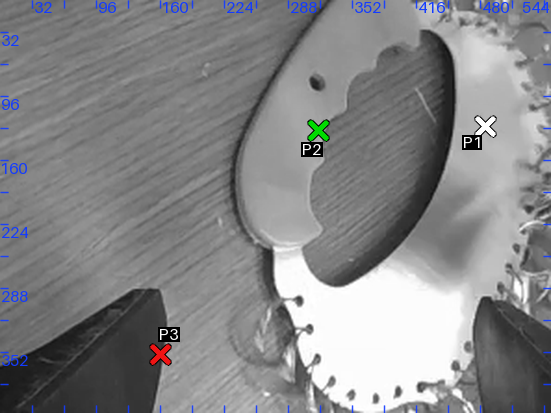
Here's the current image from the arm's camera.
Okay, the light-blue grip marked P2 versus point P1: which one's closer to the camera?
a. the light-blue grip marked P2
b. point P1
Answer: a
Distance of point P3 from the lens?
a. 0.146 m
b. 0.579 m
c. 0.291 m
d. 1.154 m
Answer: a
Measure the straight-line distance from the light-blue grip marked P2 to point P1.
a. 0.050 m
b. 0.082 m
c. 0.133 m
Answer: b
